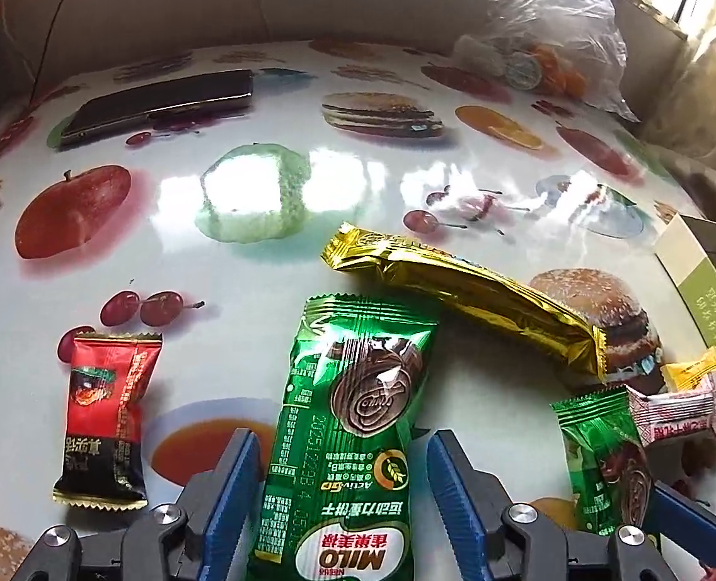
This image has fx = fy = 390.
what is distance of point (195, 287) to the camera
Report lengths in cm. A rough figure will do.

16 cm

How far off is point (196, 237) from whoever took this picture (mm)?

174 mm

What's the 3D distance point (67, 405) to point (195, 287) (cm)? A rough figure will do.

7 cm

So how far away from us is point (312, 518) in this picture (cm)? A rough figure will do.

9 cm

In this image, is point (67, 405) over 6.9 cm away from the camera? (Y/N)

Y

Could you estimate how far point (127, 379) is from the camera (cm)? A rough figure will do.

11 cm

